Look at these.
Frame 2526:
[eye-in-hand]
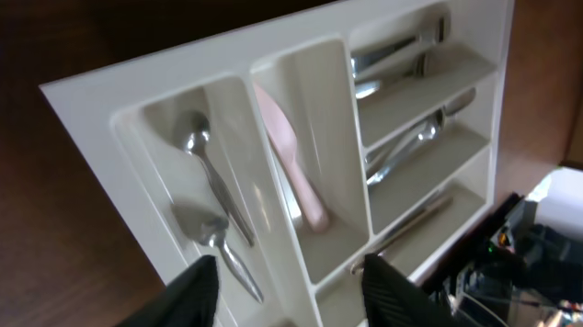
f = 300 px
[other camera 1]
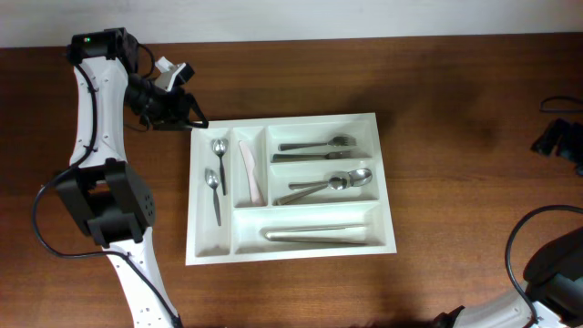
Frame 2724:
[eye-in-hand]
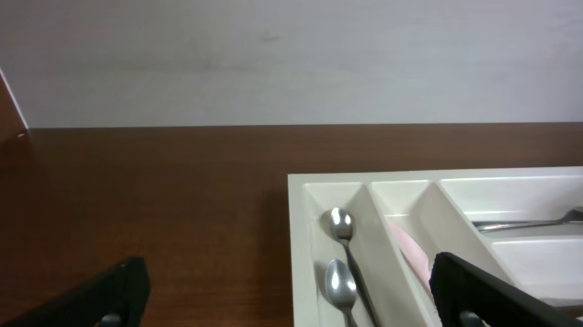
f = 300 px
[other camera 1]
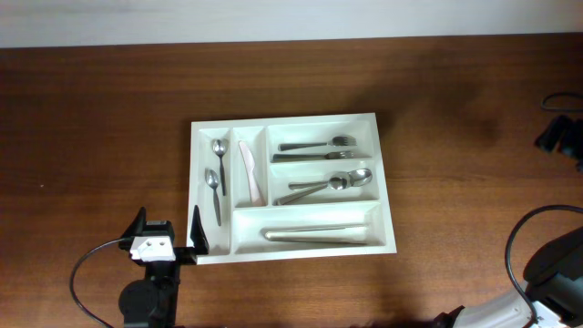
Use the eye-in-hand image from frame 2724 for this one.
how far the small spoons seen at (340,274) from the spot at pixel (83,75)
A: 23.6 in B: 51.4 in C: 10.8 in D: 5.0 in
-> A
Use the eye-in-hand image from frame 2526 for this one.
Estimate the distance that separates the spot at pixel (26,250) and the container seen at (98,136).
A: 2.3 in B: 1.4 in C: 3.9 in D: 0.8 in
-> C
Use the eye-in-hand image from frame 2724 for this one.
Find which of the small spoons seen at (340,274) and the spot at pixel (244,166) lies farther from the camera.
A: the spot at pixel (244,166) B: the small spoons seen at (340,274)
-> A
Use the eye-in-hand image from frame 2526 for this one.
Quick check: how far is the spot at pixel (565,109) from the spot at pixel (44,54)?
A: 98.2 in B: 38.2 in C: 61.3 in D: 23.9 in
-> B
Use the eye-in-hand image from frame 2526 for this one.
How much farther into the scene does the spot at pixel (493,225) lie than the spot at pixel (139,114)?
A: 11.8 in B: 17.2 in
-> B
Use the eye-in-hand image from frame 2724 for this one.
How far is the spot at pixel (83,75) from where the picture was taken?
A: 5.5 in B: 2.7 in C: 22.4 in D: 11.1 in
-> C
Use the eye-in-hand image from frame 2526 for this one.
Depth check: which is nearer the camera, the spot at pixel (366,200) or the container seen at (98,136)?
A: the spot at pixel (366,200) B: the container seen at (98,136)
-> B
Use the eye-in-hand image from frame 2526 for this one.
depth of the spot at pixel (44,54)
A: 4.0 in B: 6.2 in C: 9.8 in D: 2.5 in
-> B
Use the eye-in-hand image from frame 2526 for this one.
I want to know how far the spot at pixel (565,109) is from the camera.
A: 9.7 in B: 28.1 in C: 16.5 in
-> B
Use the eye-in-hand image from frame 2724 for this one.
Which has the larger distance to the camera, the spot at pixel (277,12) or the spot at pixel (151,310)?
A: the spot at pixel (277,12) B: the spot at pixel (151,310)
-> A
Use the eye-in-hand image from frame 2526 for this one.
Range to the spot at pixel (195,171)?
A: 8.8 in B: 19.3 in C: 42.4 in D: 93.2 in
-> A
